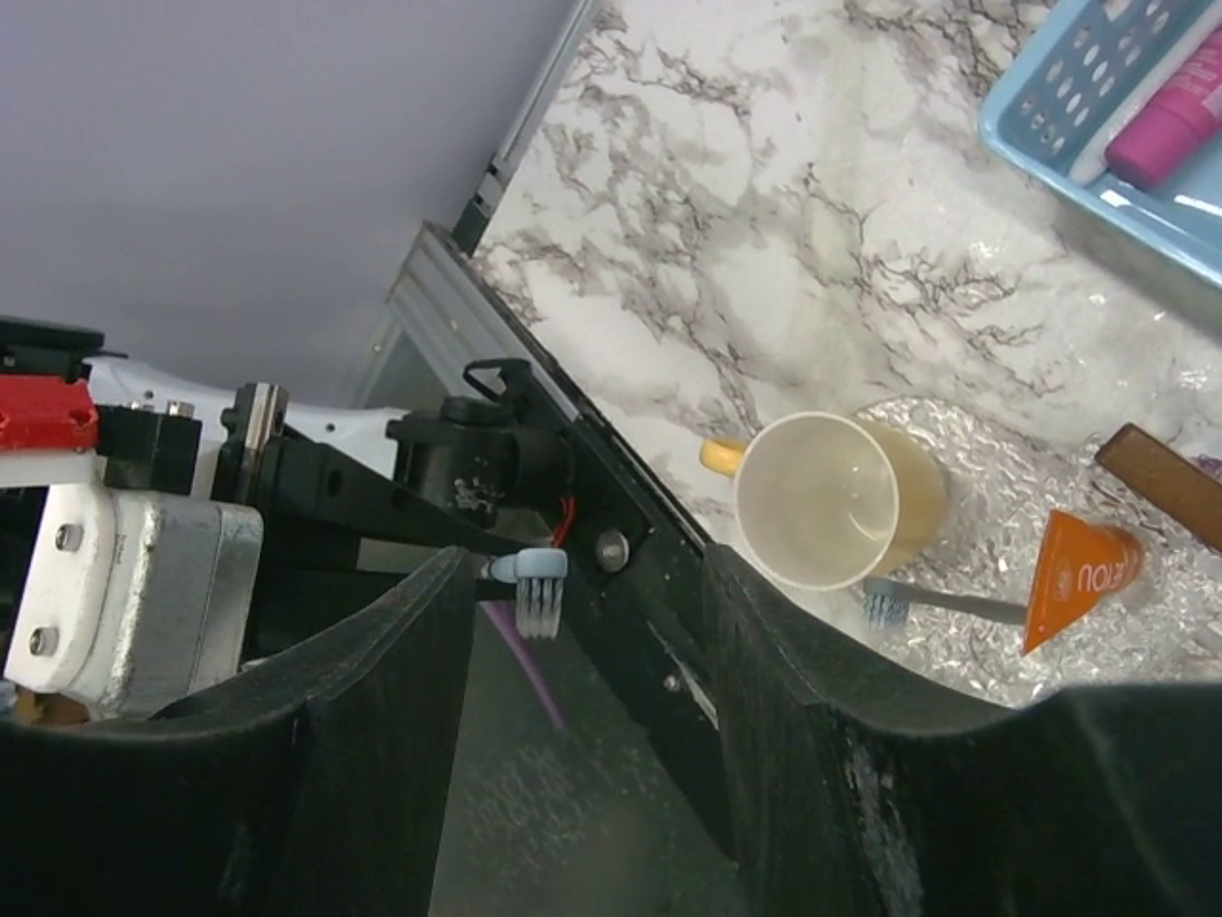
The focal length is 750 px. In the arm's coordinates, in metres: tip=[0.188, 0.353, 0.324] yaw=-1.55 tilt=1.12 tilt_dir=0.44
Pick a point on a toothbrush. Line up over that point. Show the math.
Toothbrush: pixel (888, 597)
Where the gripper would land: (996, 542)
Offset right in the image ≈ 0.014 m, after correcting for the viewing angle (in raw pixels, the point is left of the landing spot)
Offset up in the image ≈ -0.014 m
Image right, in the arm's axes = (cos(yaw), sin(yaw)) = (cos(-1.55), sin(-1.55)) = (0.021, -1.000)
Image up, in the arm's axes = (-sin(yaw), cos(yaw)) = (1.000, 0.021)
Move = offset right * image right + offset up * image up = 0.014 * (0.021, -1.000) + (-0.014) * (1.000, 0.021) = (-0.014, -0.014) m
Target = tip + move = (0.188, 0.353) + (-0.014, -0.014) = (0.174, 0.339) m
Distance to move = sqrt((-0.014)^2 + (-0.014)^2) = 0.01980 m
Lined up before the move (within 0.02 m)? 0.01980 < 0.02, so yes
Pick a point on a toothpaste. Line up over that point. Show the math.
Toothpaste: pixel (1089, 562)
Where the gripper would land: (996, 542)
Offset right in the image ≈ 0.059 m
Offset up in the image ≈ -0.005 m
Image right, in the arm's axes = (cos(yaw), sin(yaw)) = (cos(-1.55), sin(-1.55)) = (0.021, -1.000)
Image up, in the arm's axes = (-sin(yaw), cos(yaw)) = (1.000, 0.021)
Move = offset right * image right + offset up * image up = 0.059 * (0.021, -1.000) + (-0.005) * (1.000, 0.021) = (-0.004, -0.059) m
Target = tip + move = (0.188, 0.353) + (-0.004, -0.059) = (0.184, 0.294) m
Distance to move = sqrt((-0.004)^2 + (-0.059)^2) = 0.059 m
Lined up before the move (within 0.02 m)? 0.059 >= 0.02, so no
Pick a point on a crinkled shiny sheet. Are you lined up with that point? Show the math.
Crinkled shiny sheet: pixel (1156, 631)
Where the gripper would land: (996, 542)
Offset right in the image ≈ 0.065 m
Offset up in the image ≈ -0.040 m
Image right, in the arm's axes = (cos(yaw), sin(yaw)) = (cos(-1.55), sin(-1.55)) = (0.021, -1.000)
Image up, in the arm's axes = (-sin(yaw), cos(yaw)) = (1.000, 0.021)
Move = offset right * image right + offset up * image up = 0.065 * (0.021, -1.000) + (-0.040) * (1.000, 0.021) = (-0.039, -0.066) m
Target = tip + move = (0.188, 0.353) + (-0.039, -0.066) = (0.149, 0.287) m
Distance to move = sqrt((-0.039)^2 + (-0.066)^2) = 0.077 m
Lined up (within 0.02 m)? 0.077 >= 0.02, so no
